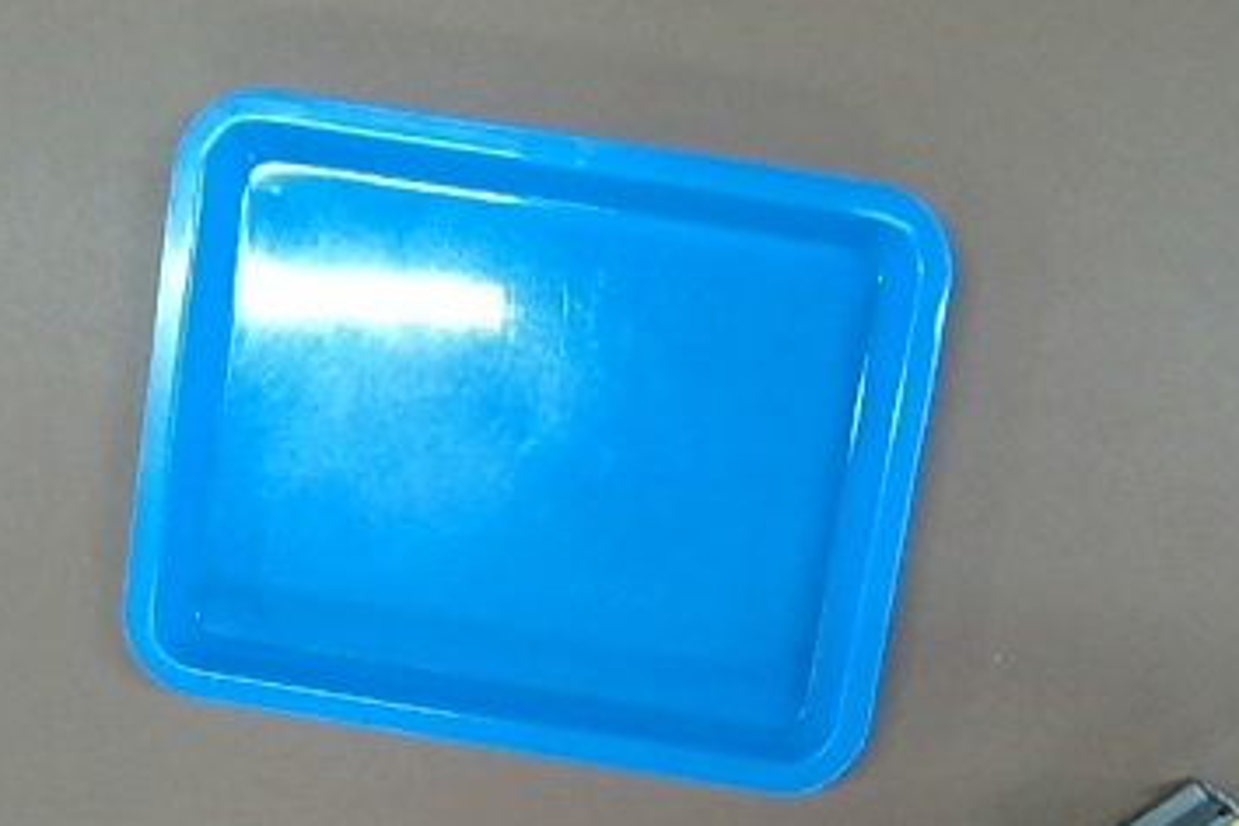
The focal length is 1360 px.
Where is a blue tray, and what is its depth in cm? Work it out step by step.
Pixel: (533, 442)
Edges: (151, 378), (907, 501)
Size in pixels = sqrt((907 - 151)^2 + (501 - 378)^2) = 766 px
Physical size ≈ 33.3 cm
Depth = focal length * physical size / size in pixels = 1360 * 33.3 / 766 = 59.1 cm
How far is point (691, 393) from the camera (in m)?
0.609
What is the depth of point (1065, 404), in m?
0.606
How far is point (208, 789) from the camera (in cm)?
64.2
